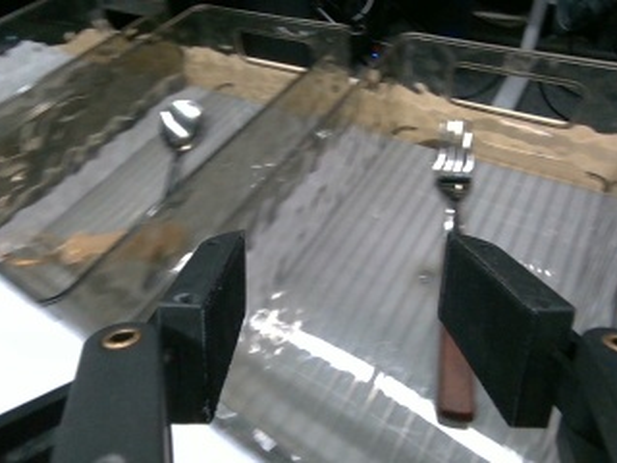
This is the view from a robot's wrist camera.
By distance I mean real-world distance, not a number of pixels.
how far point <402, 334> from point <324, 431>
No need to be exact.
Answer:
6 centimeters
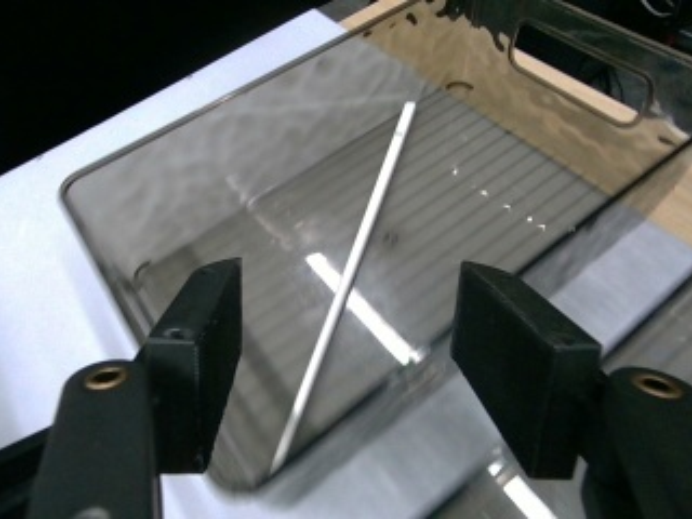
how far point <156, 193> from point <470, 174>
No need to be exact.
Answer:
18 centimeters
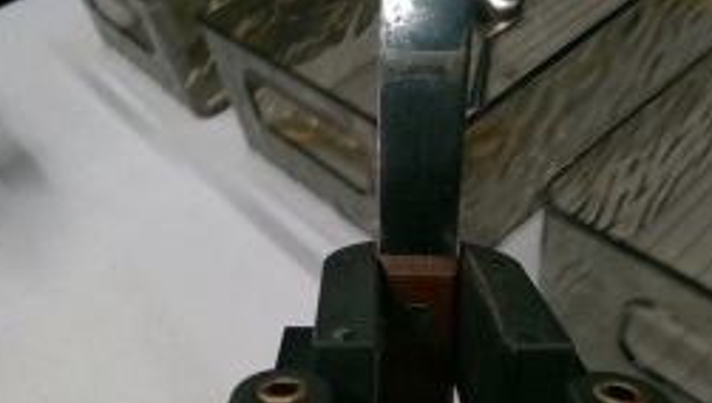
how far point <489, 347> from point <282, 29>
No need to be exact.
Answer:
30 centimeters
